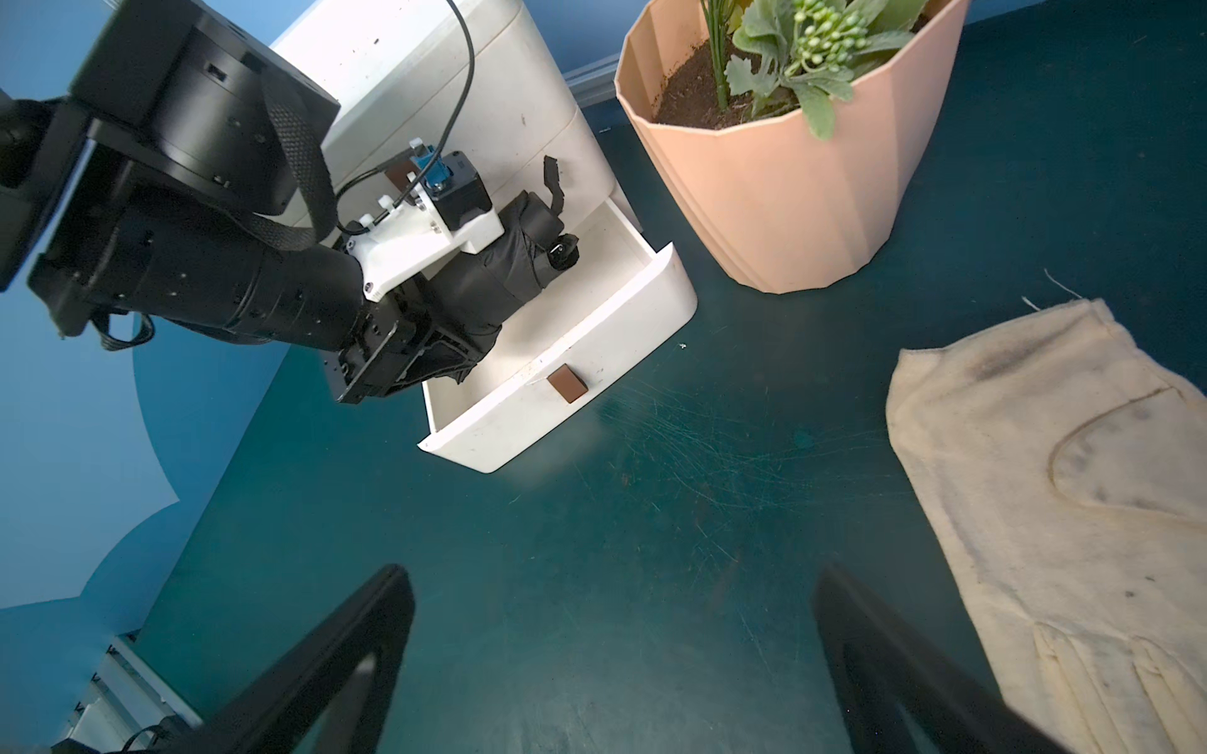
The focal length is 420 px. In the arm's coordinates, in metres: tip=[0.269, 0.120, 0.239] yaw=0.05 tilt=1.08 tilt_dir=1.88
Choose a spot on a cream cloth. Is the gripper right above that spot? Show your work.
Cream cloth: at (1050, 435)
Spot straight below the gripper: (766, 632)
Error right in the picture ≈ 0.176 m
Error up in the picture ≈ 0.090 m
Picture right, in the arm's axes = (cos(yaw), sin(yaw)) = (cos(0.05), sin(0.05)) = (0.999, 0.050)
Picture up, in the arm's axes = (-sin(yaw), cos(yaw)) = (-0.050, 0.999)
Move = error right × picture right + error up × picture up = 0.176 × (0.999, 0.050) + 0.090 × (-0.050, 0.999) = (0.171, 0.099) m
New position = tip + move = (0.269, 0.120) + (0.171, 0.099) = (0.440, 0.219) m
Distance to move = √(0.171² + 0.099²) = 0.198 m
Lined up (within 0.02 m)? 0.198 ≥ 0.02, so no
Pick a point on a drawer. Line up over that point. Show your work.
Drawer: at (618, 305)
Spot straight below the gripper: (766, 632)
Error right in the picture ≈ -0.065 m
Error up in the picture ≈ 0.210 m
Picture right, in the arm's axes = (cos(yaw), sin(yaw)) = (cos(0.05), sin(0.05)) = (0.999, 0.050)
Picture up, in the arm's axes = (-sin(yaw), cos(yaw)) = (-0.050, 0.999)
Move = error right × picture right + error up × picture up = -0.065 × (0.999, 0.050) + 0.210 × (-0.050, 0.999) = (-0.075, 0.207) m
New position = tip + move = (0.269, 0.120) + (-0.075, 0.207) = (0.194, 0.327) m
Distance to move = √((-0.075)² + 0.207²) = 0.220 m
Lined up before moving (within 0.02 m)? 0.220 ≥ 0.02, so no
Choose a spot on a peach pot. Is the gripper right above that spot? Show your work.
Peach pot: at (789, 202)
Spot straight below the gripper: (766, 632)
Error right in the picture ≈ 0.068 m
Error up in the picture ≈ 0.203 m
Picture right, in the arm's axes = (cos(yaw), sin(yaw)) = (cos(0.05), sin(0.05)) = (0.999, 0.050)
Picture up, in the arm's axes = (-sin(yaw), cos(yaw)) = (-0.050, 0.999)
Move = error right × picture right + error up × picture up = 0.068 × (0.999, 0.050) + 0.203 × (-0.050, 0.999) = (0.058, 0.206) m
New position = tip + move = (0.269, 0.120) + (0.058, 0.206) = (0.327, 0.326) m
Distance to move = √(0.058² + 0.206²) = 0.214 m
Lined up (within 0.02 m)? 0.214 ≥ 0.02, so no
